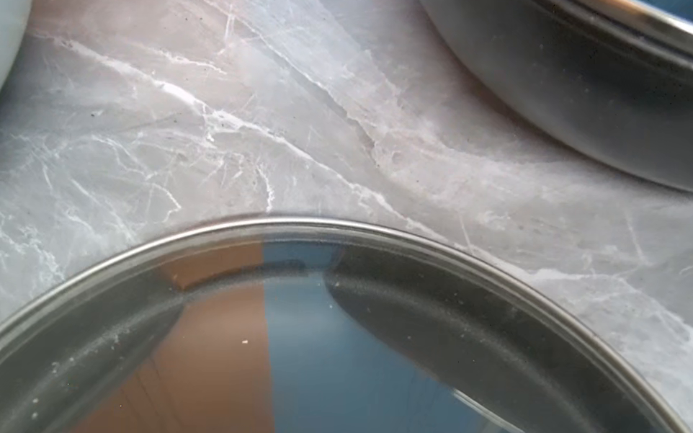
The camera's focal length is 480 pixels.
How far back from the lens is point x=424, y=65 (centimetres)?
Its depth is about 25.9 cm.
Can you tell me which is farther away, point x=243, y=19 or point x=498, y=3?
That would be point x=243, y=19.
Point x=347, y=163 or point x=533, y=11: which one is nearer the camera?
Point x=533, y=11 is closer.
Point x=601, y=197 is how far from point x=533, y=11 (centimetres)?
The distance is about 10.4 cm.
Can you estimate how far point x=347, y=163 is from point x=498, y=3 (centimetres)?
Close to 8.5 cm.
